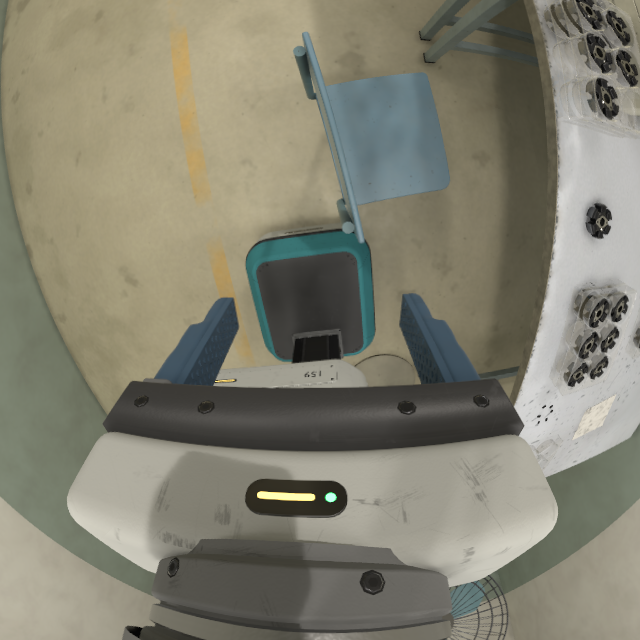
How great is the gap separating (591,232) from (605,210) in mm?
57

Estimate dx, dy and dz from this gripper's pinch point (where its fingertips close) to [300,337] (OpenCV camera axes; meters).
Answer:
(-0.070, 0.069, 0.931)

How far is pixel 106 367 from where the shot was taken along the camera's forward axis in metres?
1.569

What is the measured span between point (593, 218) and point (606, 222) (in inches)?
1.71

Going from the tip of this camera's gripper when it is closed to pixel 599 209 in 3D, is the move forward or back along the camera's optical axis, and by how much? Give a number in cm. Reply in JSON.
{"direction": "forward", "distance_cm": 19.8}

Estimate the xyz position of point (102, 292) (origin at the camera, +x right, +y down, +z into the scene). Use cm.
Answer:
(-116.5, -14.7, 131.9)

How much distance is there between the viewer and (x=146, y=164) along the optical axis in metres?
1.027

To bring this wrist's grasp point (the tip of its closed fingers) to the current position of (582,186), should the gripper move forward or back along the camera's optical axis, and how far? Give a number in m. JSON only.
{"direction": "forward", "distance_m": 0.197}

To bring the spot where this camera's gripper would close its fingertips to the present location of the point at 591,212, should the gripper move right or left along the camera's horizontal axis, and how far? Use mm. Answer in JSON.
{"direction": "right", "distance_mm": 502}

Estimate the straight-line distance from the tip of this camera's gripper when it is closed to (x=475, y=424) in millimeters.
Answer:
112

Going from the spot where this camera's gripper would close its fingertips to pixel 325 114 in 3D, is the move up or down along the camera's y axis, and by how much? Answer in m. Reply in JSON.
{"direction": "up", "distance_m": 0.294}

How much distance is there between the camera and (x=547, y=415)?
25.16 inches

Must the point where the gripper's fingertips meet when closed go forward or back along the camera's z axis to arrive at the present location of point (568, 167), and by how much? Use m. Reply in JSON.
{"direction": "forward", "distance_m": 0.185}

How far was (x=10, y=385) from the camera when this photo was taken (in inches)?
39.21

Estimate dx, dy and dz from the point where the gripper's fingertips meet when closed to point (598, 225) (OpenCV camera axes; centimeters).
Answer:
(52.4, -17.2, 20.9)

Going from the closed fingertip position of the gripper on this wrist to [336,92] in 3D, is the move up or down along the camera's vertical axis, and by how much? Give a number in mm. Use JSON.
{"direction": "up", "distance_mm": 538}

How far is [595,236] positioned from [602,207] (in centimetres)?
6.0

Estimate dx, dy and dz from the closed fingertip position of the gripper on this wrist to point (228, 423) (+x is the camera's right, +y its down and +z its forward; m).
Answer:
(-0.021, 0.030, -0.097)

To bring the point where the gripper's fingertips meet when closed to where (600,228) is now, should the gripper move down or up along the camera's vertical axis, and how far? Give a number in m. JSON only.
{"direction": "up", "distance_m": 0.169}

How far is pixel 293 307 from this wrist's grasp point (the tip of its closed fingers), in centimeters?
89.9
